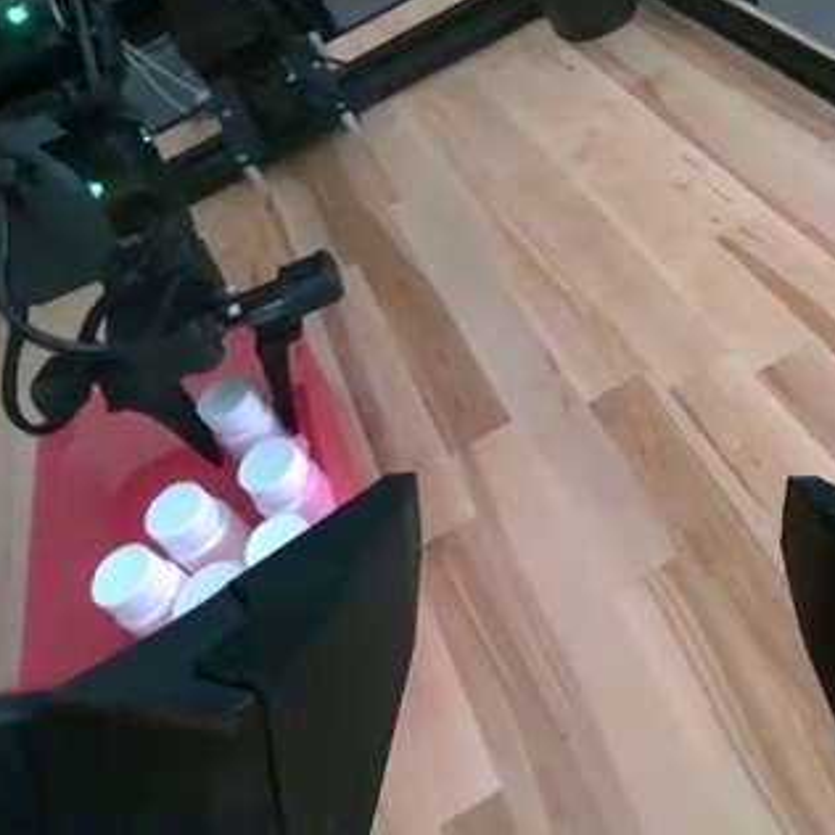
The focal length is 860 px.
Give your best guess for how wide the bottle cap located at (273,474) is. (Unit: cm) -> Approx. 4 cm.
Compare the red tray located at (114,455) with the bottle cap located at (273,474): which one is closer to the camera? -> The bottle cap.
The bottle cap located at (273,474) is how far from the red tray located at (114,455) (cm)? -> Approx. 20 cm.
